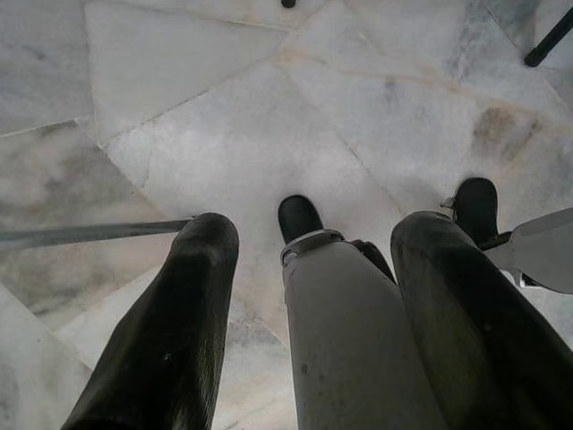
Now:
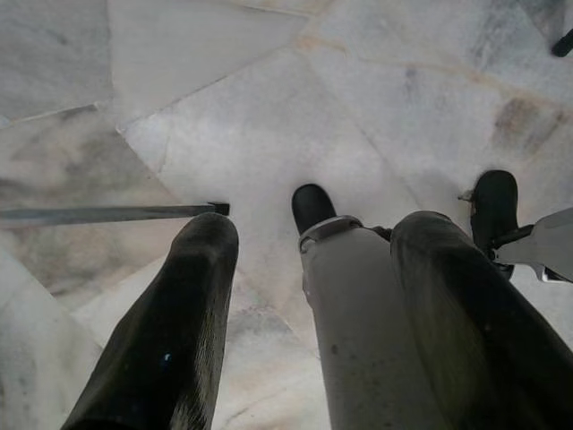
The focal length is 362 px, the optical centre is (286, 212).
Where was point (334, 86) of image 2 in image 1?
[315, 98]
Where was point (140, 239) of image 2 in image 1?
[124, 255]
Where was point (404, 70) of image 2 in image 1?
[383, 81]
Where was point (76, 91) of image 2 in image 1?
[55, 107]
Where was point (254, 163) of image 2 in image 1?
[238, 176]
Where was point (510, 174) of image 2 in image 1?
[489, 181]
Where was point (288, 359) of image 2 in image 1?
[277, 371]
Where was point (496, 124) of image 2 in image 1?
[474, 132]
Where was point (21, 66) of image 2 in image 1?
out of view
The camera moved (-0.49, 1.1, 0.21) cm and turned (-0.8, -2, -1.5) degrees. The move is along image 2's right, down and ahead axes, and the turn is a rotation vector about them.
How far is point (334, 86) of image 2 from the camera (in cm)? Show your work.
Match in image 1: (315, 98)
Lens distortion: small
Without the rotation = (315, 98) rotated by (0.8, 2, 1.5) degrees = (331, 93)
Disparity in y = 93 - 86 = 7 px, too small to triangulate
Depth: about 58.6 cm
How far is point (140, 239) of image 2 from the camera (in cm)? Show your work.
Match in image 1: (124, 255)
Lens distortion: small
Without the rotation = (124, 255) rotated by (0.8, 2, 1.5) degrees = (138, 245)
Disparity in y = 245 - 239 = 6 px, too small to triangulate
Depth: about 62.9 cm
